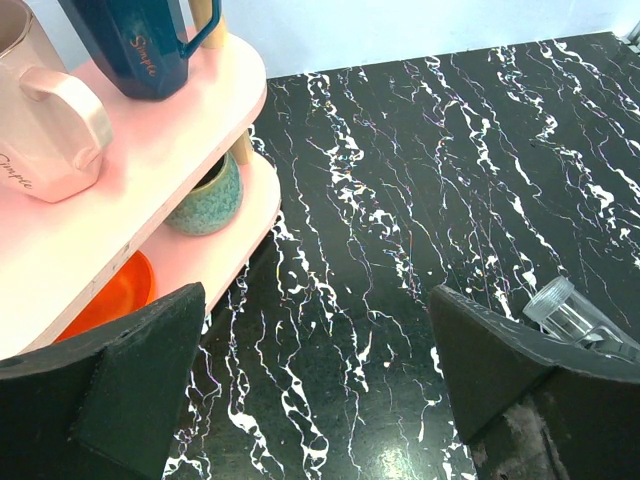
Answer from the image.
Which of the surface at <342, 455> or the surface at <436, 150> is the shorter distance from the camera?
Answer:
The surface at <342, 455>.
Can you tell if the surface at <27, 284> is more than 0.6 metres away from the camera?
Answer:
Nope.
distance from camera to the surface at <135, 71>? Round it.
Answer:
Approx. 0.31 metres.
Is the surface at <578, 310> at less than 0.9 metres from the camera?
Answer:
Yep.
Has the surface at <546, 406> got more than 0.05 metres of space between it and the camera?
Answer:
Yep.
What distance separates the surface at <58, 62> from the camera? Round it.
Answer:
Approx. 0.22 metres.
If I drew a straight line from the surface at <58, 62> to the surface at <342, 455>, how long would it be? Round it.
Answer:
Approx. 0.38 metres.
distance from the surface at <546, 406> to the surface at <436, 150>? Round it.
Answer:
Approx. 0.55 metres.
